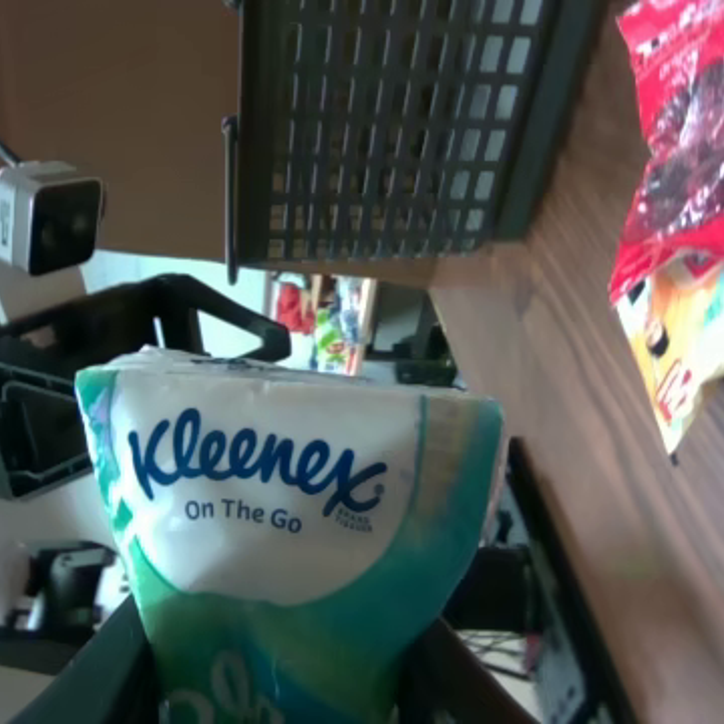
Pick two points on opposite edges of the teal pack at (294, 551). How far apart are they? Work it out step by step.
Physical span ≈ 4.1 cm
Opposite edges: (111, 529), (462, 572)
Apparent span = √((462 − 111)² + (572 − 529)²) = 354 px
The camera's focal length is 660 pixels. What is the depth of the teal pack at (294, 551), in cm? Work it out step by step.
Depth = focal length × physical span ÷ apparent span = 660 × 4.1 ÷ 354 = 7.6 cm
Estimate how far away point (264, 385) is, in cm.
7.4
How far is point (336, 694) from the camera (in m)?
0.076
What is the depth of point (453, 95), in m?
0.532
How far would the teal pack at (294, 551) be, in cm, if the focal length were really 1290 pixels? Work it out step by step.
Depth = focal length × physical span ÷ apparent span = 1290 × 4.1 ÷ 354 = 14.9 cm
